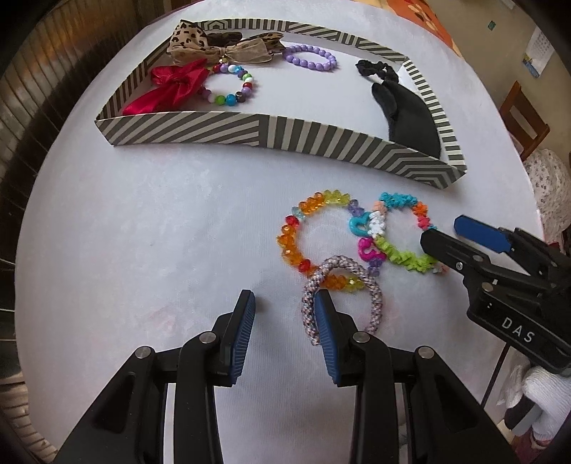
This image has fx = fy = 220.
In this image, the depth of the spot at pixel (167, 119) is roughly 123mm.
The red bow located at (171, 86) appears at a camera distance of 140mm.
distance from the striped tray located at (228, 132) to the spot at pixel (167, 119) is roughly 48mm
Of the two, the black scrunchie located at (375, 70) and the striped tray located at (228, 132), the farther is the black scrunchie.
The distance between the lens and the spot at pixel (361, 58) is 227mm.
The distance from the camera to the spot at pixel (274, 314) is 128mm.
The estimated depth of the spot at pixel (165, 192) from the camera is 139mm.
